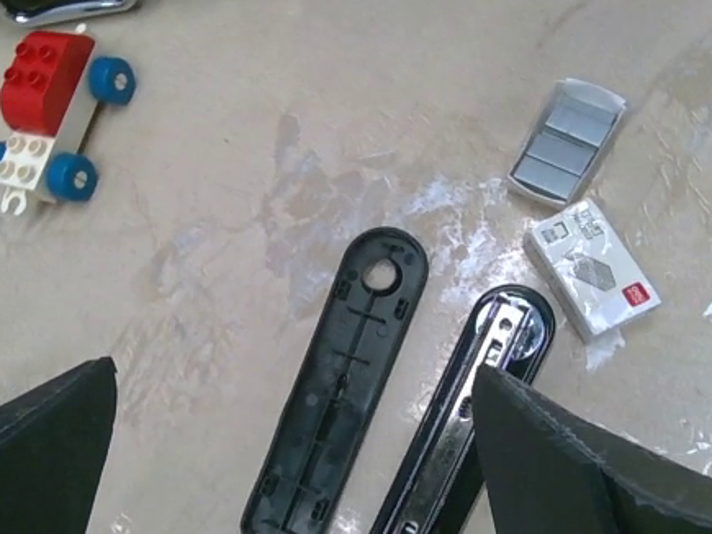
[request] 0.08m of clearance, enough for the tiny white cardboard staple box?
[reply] Yes
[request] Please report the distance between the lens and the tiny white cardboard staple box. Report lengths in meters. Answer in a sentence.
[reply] It's about 0.263m away.
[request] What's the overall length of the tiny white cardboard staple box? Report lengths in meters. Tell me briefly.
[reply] 0.053m.
